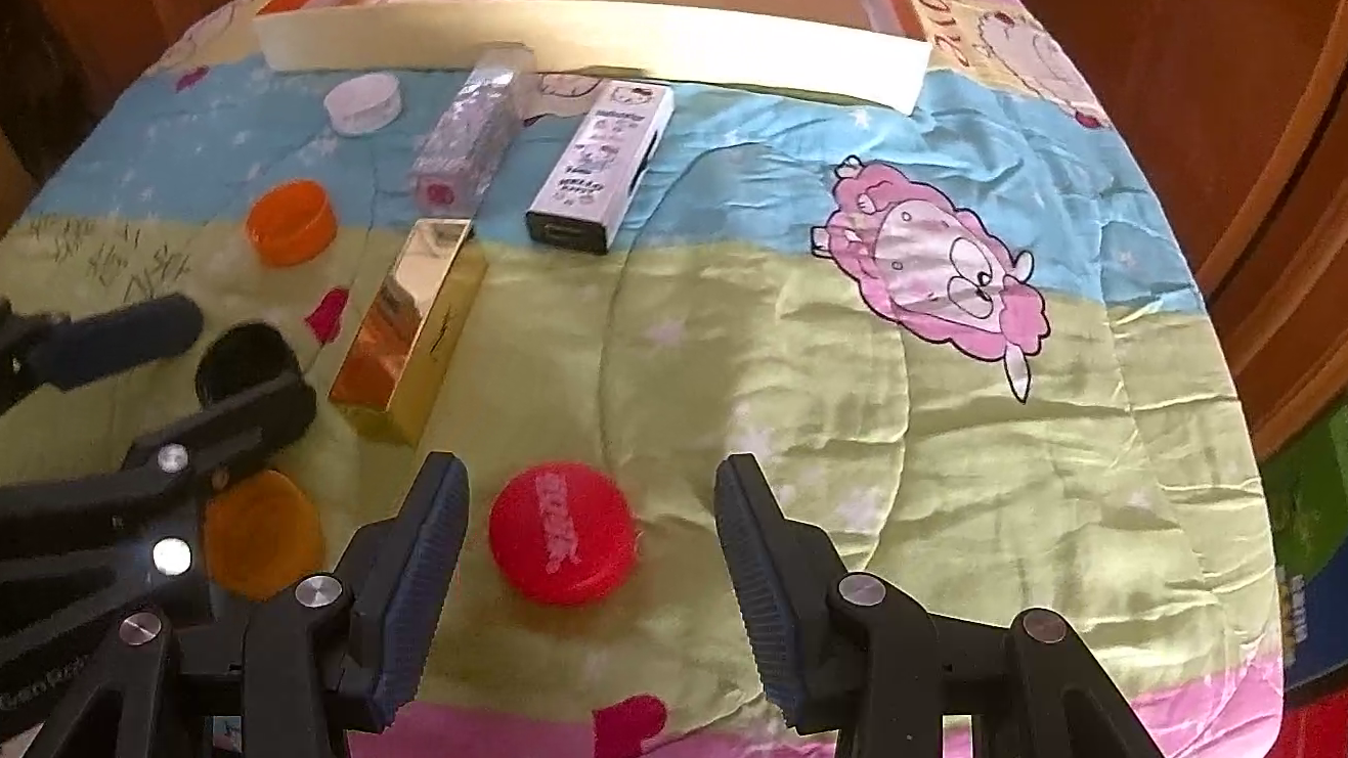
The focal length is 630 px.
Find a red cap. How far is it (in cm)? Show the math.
Location: (559, 525)
Opposite edges: (489, 533), (635, 533)
Size in pixels = 635 - 489 = 146 px
Real size ≈ 3.0 cm
Distance = focal length · real size / size in pixels = 630 · 3.0 / 146 = 12.9 cm
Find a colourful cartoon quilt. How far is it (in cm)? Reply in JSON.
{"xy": [946, 317], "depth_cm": 16.2}
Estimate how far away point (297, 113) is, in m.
0.247
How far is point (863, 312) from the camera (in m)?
0.165
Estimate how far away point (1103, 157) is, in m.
0.213
